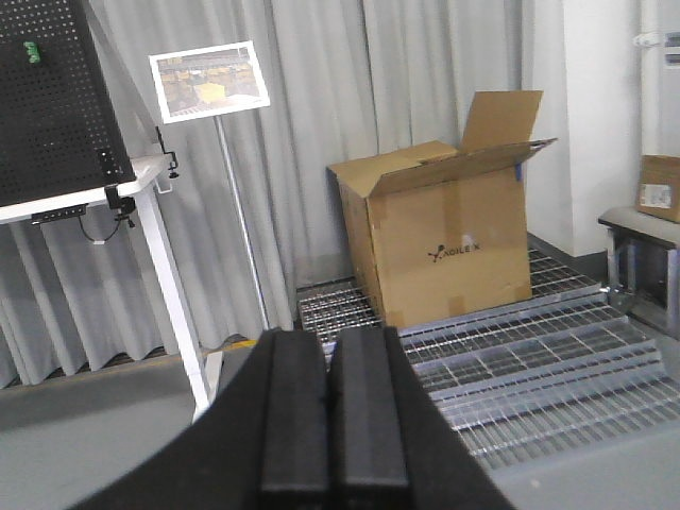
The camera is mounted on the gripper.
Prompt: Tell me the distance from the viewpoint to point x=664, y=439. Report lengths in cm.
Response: 133.7 cm

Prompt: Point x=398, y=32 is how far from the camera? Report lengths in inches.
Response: 79.7 in

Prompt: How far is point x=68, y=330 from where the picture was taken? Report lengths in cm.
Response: 207.4 cm

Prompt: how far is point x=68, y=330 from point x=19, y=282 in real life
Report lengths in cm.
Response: 25.9 cm

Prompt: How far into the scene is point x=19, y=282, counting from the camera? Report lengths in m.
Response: 2.001 m

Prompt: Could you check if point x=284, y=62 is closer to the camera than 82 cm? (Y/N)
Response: N

